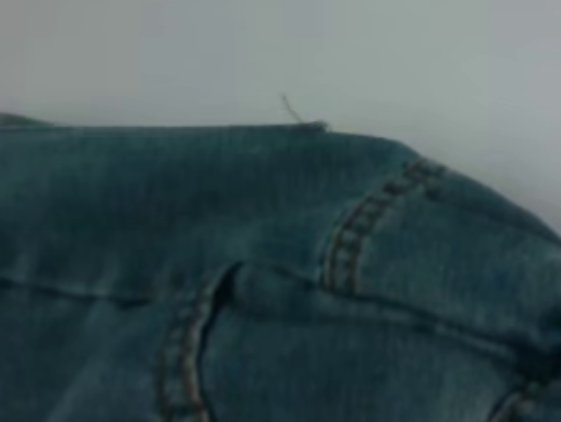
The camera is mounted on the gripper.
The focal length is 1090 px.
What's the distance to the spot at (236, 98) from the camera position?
13.0 inches
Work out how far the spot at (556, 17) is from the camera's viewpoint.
12.0 inches
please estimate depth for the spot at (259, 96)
12.9 inches
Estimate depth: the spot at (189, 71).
13.5 inches
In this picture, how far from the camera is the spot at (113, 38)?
14.2 inches
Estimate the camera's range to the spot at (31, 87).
14.2 inches
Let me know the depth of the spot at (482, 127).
11.7 inches
